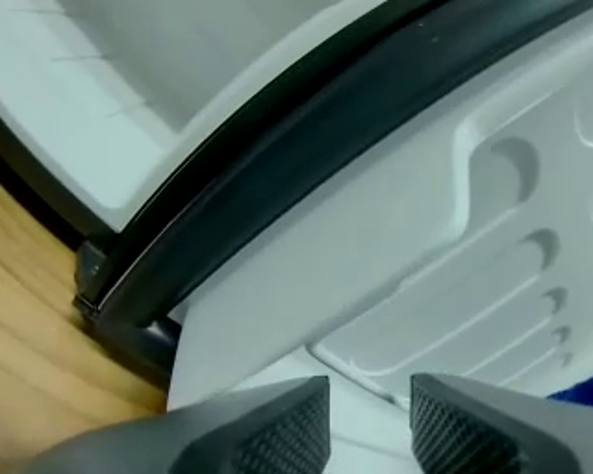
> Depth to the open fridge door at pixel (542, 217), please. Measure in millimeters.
110 millimeters.
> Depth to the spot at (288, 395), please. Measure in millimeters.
91 millimeters.
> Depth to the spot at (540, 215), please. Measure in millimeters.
110 millimeters.
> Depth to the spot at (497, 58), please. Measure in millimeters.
74 millimeters.
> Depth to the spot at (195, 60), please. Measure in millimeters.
292 millimeters.
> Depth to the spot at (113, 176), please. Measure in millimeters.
179 millimeters.
